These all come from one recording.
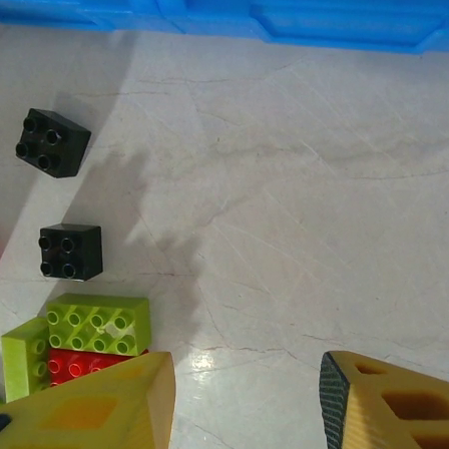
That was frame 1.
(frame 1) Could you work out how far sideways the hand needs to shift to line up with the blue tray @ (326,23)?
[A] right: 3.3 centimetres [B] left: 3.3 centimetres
[A] right: 3.3 centimetres
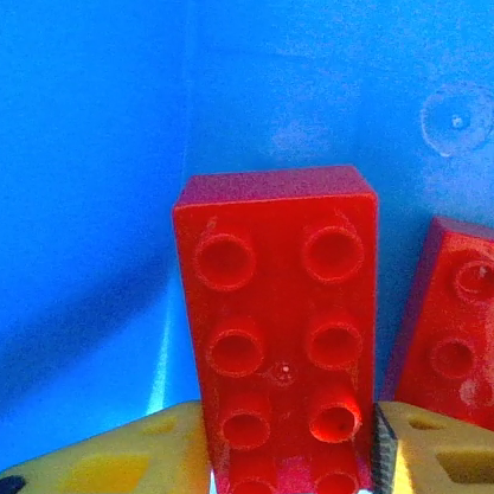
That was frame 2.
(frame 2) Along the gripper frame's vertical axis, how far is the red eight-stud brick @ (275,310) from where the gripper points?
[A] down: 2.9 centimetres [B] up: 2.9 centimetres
[B] up: 2.9 centimetres
